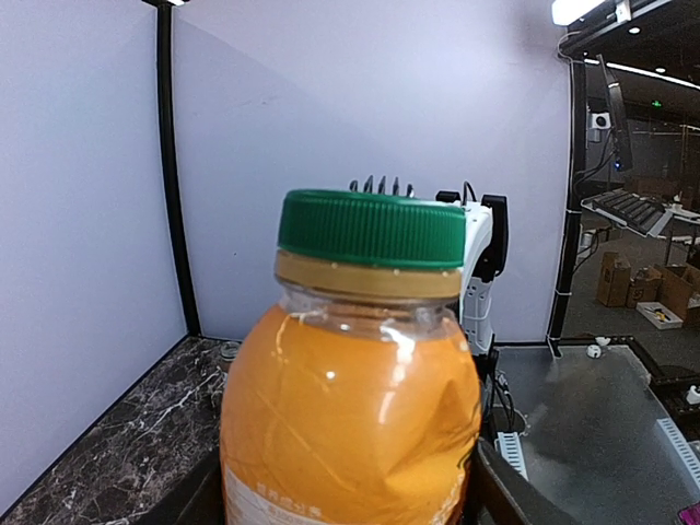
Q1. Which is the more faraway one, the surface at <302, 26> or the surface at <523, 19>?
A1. surface at <302, 26>

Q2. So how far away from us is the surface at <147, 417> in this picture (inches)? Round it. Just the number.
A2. 26

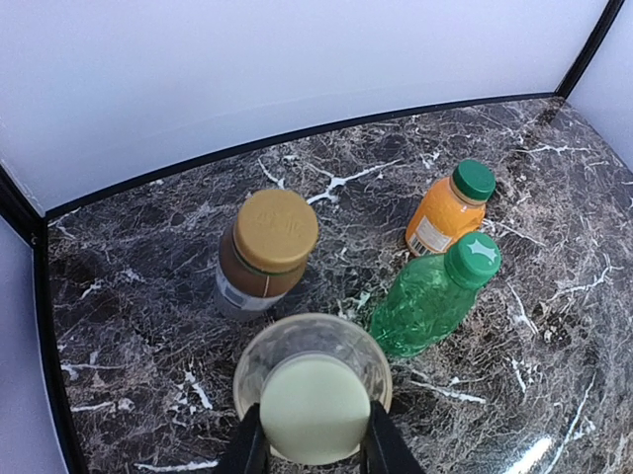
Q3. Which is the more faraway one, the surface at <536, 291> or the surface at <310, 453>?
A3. surface at <536, 291>

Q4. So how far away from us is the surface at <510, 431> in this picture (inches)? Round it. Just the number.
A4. 10

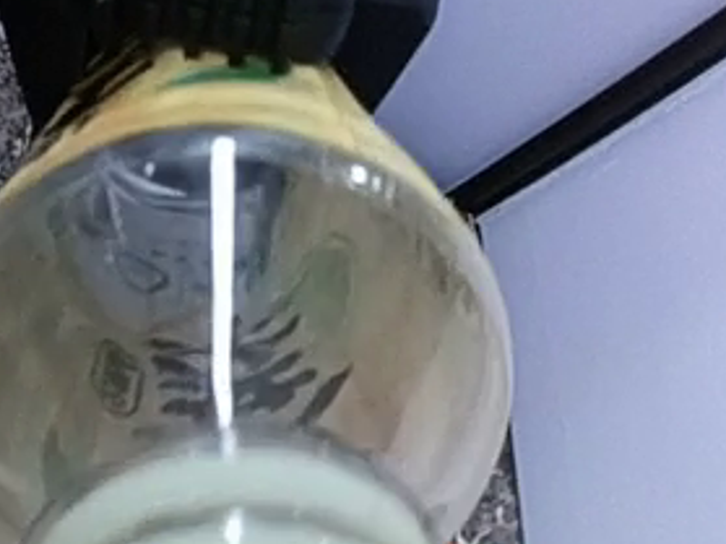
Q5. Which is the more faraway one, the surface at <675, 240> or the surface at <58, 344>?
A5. surface at <675, 240>

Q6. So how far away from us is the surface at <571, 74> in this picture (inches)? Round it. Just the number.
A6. 33

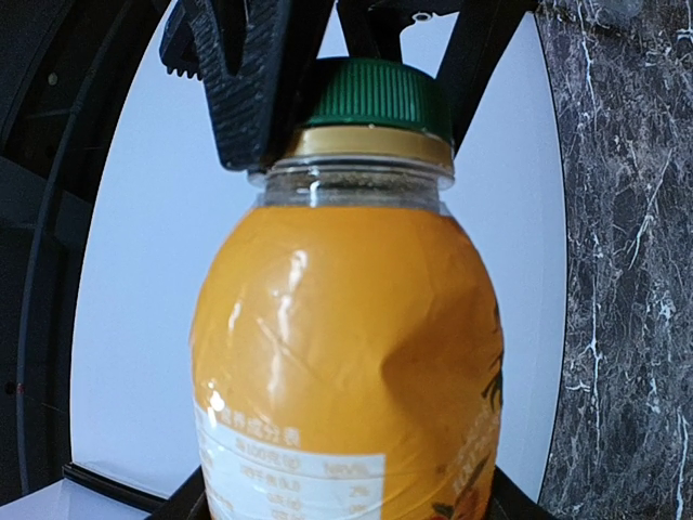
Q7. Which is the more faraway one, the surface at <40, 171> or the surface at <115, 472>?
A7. surface at <40, 171>

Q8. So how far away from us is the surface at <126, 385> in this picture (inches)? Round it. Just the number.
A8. 24

